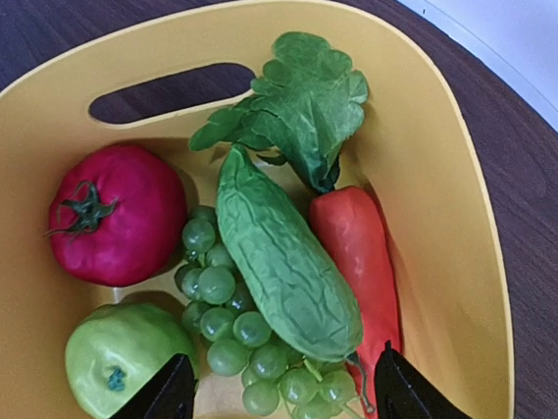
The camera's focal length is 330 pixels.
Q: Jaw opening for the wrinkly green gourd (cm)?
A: 3.7
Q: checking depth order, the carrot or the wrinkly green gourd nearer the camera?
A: wrinkly green gourd
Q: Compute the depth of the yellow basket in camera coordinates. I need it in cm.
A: 12.6
